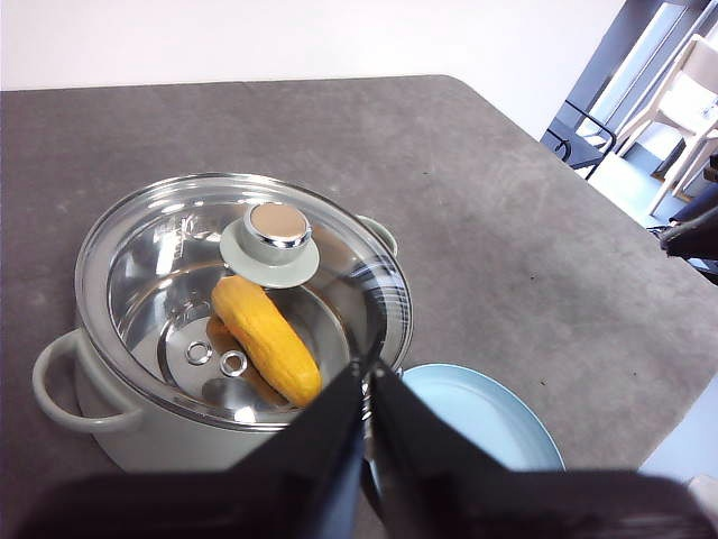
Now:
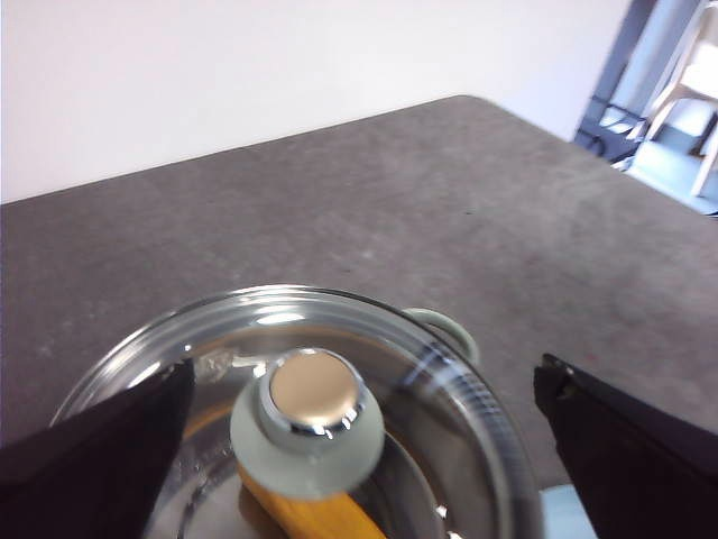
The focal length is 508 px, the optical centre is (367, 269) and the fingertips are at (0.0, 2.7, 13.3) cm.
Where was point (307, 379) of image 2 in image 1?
[275, 219]
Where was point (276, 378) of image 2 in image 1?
[255, 212]
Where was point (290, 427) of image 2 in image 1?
[261, 238]
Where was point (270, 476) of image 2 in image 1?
[242, 268]
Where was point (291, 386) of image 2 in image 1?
[264, 220]
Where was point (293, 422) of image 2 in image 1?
[263, 236]
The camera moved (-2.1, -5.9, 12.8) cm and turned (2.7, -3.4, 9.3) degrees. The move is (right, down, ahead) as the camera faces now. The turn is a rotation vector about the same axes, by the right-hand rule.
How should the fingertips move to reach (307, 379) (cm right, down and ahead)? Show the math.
In image 1: (275, 219)
Lens distortion: small
Corrected for the turn = (275, 219) rotated by (-2.7, 3.4, -9.3) degrees = (301, 256)
Parallax in y = 256 − 379 = -123 px
Pixels from centre = 256 − 269 = -13 px
Depth = (focal length × move down − pixels from centre × move ahead) ÷ parallax = (508 × (-5.9) − (-13) × 12.8) ÷ (-123) = (-2997.2 − (-166.4)) ÷ (-123) = -2830.8 ÷ (-123) = 23.0 cm
Right of the camera = (x − centre x) × depth ÷ focal length = (307 − 367) × 23.0 ÷ 508 = -2.7 cm
Down from the camera = (y − centre y) × depth ÷ focal length = (379 − 269) × 23.0 ÷ 508 = 5.0 cm
From the fingertips = (right, down, depth) − fingertips = (-2.7, 5.0, 23.0) − (0.0, 2.7, 13.3) = (-2.7, 2.3, 9.7) cm
Would the fingertips close on that exact spot? no
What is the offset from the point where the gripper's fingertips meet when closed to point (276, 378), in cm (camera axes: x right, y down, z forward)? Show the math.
In image 1: (255, 212)
Lens distortion: small
Corrected for the turn = (255, 212) rotated by (-2.7, 3.4, -9.3) degrees = (281, 253)
Parallax in y = 253 − 378 = -125 px
Pixels from centre = 253 − 269 = -16 px
Depth = (focal length × move down − pixels from centre × move ahead) ÷ parallax = (508 × (-5.9) − (-16) × 12.8) ÷ (-125) = (-2997.2 − (-204.8)) ÷ (-125) = -2792.4 ÷ (-125) = 22.3 cm
Right of the camera = (x − centre x) × depth ÷ focal length = (276 − 367) × 22.3 ÷ 508 = -4.0 cm
Down from the camera = (y − centre y) × depth ÷ focal length = (378 − 269) × 22.3 ÷ 508 = 4.8 cm
From the fingertips = (right, down, depth) − fingertips = (-4.0, 4.8, 22.3) − (0.0, 2.7, 13.3) = (-4.0, 2.1, 9.0) cm
Would the fingertips close on that exact spot? no
